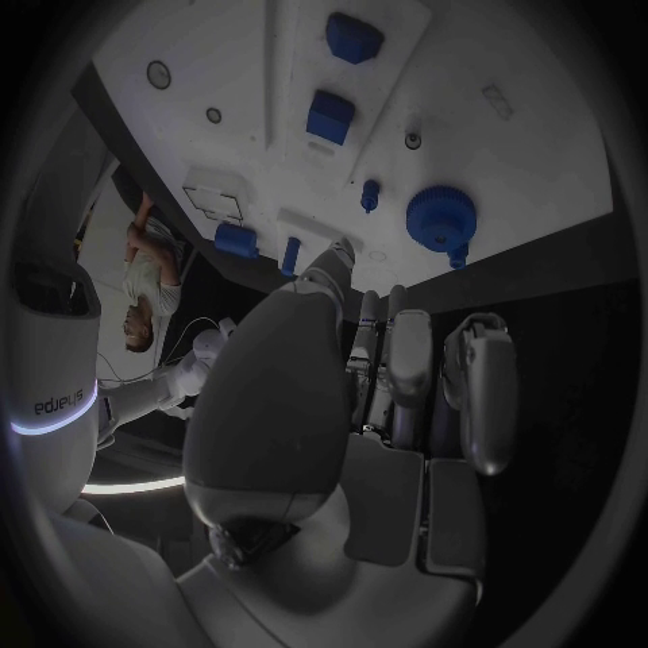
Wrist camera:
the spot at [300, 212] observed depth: 186 millimeters
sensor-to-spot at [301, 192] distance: 156 millimeters
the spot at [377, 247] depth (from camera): 210 millimeters
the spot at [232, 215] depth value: 181 millimeters
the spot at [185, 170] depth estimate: 139 millimeters
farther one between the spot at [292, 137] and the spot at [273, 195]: The spot at [273, 195]
